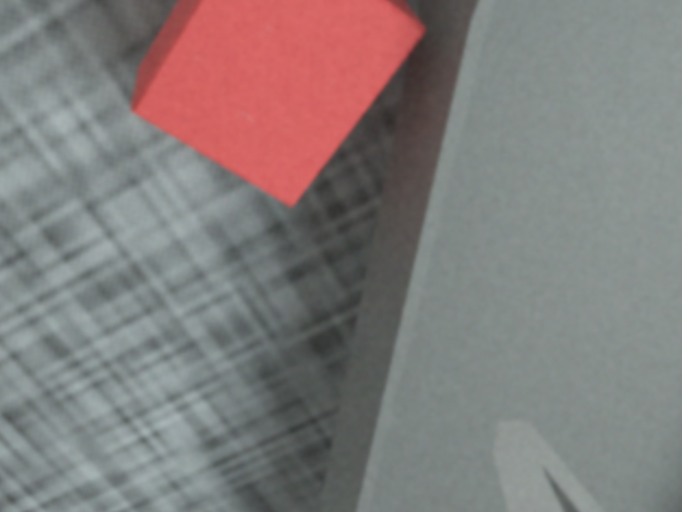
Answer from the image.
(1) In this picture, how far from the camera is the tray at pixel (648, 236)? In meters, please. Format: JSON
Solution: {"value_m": 0.250}
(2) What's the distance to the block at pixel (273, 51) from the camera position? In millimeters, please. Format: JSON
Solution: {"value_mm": 180}
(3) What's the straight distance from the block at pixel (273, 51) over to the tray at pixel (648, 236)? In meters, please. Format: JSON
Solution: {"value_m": 0.127}
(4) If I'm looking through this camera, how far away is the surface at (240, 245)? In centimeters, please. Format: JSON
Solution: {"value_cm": 23.7}
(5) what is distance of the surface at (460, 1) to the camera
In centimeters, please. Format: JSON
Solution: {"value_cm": 18.1}
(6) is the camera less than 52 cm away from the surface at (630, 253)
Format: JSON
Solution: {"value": true}
